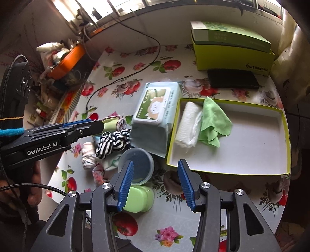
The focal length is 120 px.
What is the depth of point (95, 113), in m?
0.404
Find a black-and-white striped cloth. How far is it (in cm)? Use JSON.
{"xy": [114, 142], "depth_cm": 23.9}
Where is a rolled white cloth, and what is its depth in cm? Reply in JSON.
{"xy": [186, 126], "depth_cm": 23.7}
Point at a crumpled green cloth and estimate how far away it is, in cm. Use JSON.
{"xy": [212, 124], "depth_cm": 21.0}
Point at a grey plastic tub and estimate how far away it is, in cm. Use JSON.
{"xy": [137, 164], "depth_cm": 20.9}
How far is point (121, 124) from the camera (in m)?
0.308
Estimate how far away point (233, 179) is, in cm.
18.9
